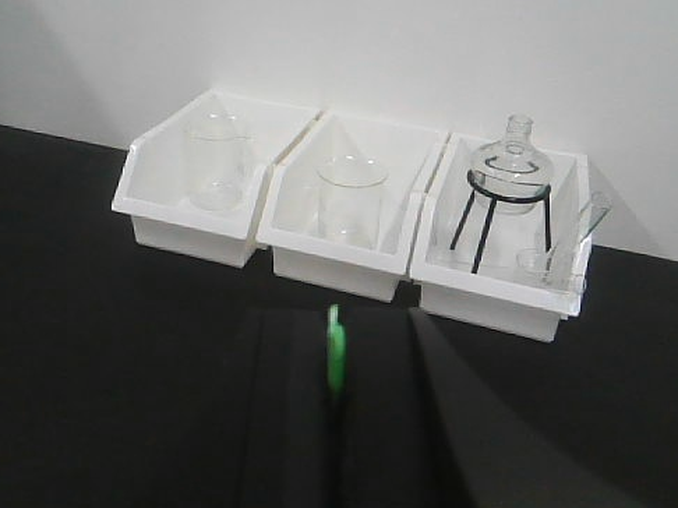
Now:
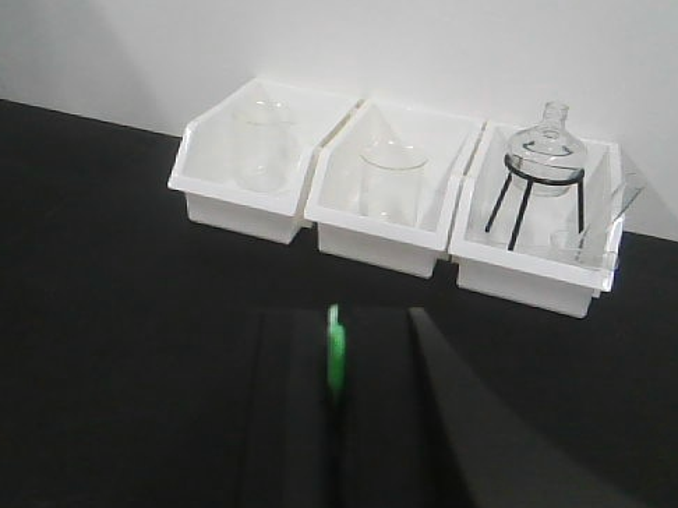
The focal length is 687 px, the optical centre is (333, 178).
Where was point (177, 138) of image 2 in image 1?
[125, 153]
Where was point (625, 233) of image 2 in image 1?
[595, 248]
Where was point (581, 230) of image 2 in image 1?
[548, 250]
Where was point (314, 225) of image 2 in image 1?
[269, 248]
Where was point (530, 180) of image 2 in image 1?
[494, 198]
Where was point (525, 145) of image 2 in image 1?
[488, 161]
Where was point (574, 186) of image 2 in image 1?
[539, 203]
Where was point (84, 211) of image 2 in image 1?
[22, 235]
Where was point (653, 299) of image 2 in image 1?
[624, 319]
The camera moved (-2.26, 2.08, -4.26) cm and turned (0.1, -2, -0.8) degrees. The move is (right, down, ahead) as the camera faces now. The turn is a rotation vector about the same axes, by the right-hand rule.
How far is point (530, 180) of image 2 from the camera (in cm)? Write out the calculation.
Same point in image 1: (494, 198)
Lens distortion: small
With the camera's turn undone = (494, 198) rotated by (-0.1, 2, 0.8) degrees = (519, 202)
Parallax in y = 202 - 180 = 22 px
Pixels from centre = 202 - 178 = 24 px
Depth = (focal length * move down - pixels from centre * move ahead) / parallax = (687 * 2.08 - 24 * (-4.26)) / 22 = (1428.96 - (-102.24)) / 22 = 1531.2 / 22 = 69.6 cm
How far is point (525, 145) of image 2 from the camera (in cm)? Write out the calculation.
Same point in image 1: (488, 161)
Lens distortion: small
With the camera's turn undone = (488, 161) rotated by (-0.1, 2, 0.8) degrees = (514, 164)
Parallax in y = 164 - 145 = 19 px
Pixels from centre = 164 - 178 = -14 px
Depth = (focal length * move down - pixels from centre * move ahead) / parallax = (687 * 2.08 - (-14) * (-4.26)) / 19 = (1428.96 - 59.64) / 19 = 1369.32 / 19 = 72.1 cm
